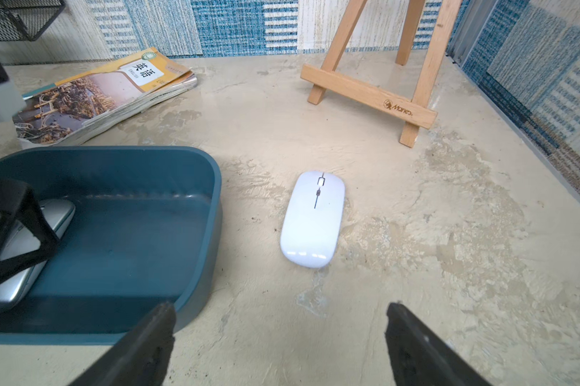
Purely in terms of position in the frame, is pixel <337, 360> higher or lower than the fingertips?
Pixel <337, 360> is lower in the frame.
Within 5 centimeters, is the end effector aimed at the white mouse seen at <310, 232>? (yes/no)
no
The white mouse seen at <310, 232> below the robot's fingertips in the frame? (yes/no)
No.
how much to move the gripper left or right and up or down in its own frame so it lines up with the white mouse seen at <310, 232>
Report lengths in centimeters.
Move 2.7 centimeters to the right and 6.1 centimeters down.
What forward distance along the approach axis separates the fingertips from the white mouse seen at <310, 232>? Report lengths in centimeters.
I'd say 13.1 centimeters.
